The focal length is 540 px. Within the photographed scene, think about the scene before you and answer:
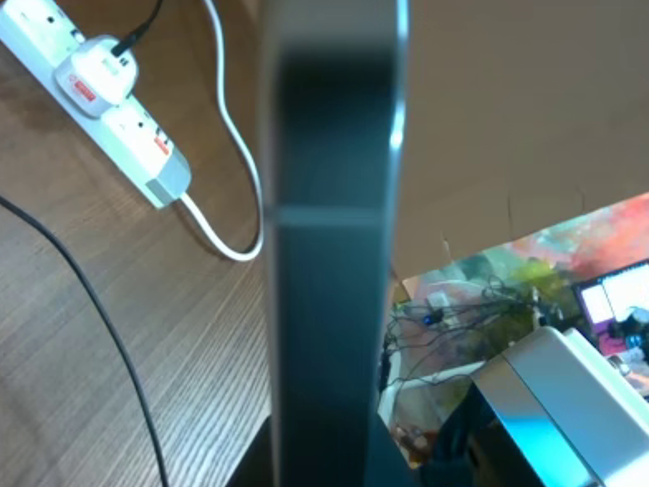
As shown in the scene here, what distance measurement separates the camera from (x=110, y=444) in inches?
15.20

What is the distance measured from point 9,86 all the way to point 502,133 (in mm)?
651

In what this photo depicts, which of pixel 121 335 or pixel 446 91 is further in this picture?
pixel 446 91

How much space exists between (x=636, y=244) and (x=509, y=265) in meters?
0.538

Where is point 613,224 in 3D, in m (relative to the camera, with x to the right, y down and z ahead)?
(1.248, -0.082, 2.314)

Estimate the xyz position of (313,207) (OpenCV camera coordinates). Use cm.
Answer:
(-0.1, -0.3, 4.5)

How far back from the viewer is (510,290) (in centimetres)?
257.4

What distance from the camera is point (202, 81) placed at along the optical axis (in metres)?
0.649

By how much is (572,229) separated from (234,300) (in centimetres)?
217.7

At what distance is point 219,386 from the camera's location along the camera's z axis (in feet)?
1.653

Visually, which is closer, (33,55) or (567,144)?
(33,55)

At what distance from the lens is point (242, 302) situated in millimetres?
575

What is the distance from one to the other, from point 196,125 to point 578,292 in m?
2.188

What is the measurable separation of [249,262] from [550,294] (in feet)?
7.206

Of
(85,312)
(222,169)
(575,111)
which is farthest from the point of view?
(575,111)

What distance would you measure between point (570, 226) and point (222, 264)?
7.118 feet

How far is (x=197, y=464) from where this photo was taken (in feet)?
1.477

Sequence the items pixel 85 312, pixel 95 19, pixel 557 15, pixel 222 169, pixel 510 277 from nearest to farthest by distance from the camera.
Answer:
pixel 85 312 < pixel 95 19 < pixel 222 169 < pixel 557 15 < pixel 510 277

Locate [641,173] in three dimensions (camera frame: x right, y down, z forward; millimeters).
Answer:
(461, -102, 779)

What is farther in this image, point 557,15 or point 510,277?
point 510,277

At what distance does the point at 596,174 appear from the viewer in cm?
80.0

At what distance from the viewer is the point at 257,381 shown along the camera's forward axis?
1.822 ft

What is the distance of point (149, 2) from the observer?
2.003 feet
